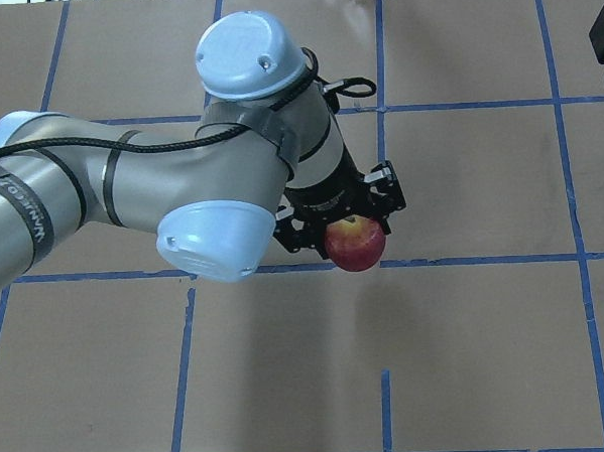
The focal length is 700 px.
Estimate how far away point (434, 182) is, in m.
0.93
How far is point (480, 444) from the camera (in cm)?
78.8
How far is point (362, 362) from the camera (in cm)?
83.2
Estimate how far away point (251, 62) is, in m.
0.51
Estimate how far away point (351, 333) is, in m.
0.85
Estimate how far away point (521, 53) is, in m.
1.00
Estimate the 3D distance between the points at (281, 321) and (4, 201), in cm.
45.2
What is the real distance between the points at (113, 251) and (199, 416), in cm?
25.5
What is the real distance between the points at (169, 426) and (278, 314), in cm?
18.1
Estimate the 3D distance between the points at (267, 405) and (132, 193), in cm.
37.9
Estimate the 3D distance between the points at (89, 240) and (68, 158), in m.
0.45
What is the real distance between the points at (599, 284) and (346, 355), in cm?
32.0
